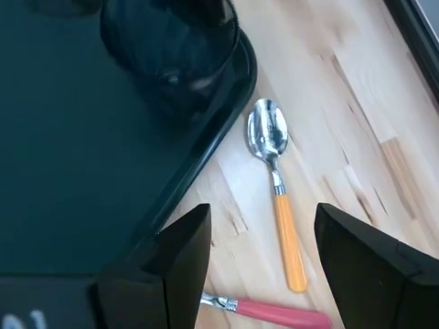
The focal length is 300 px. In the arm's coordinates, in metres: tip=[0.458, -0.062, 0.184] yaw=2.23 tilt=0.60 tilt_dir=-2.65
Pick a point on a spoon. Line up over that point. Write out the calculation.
Spoon: at (276, 187)
Spot straight below the gripper: (225, 228)
Gap right in the picture: about 0.052 m
Gap up in the picture: about 0.041 m
Picture right, in the arm's axes = (cos(yaw), sin(yaw)) = (cos(2.23), sin(2.23)) = (-0.612, 0.790)
Picture up, in the arm's axes = (-sin(yaw), cos(yaw)) = (-0.790, -0.612)
Move = gap right * picture right + gap up * picture up = 0.052 * (-0.612, 0.790) + 0.041 * (-0.790, -0.612) = (-0.064, 0.016) m
New position = tip + move = (0.458, -0.062) + (-0.064, 0.016) = (0.394, -0.046) m
Length of the move = sqrt((-0.064)^2 + 0.016^2) = 0.066 m
Lined up before moving (within 0.02 m)? 0.066 >= 0.02, so no
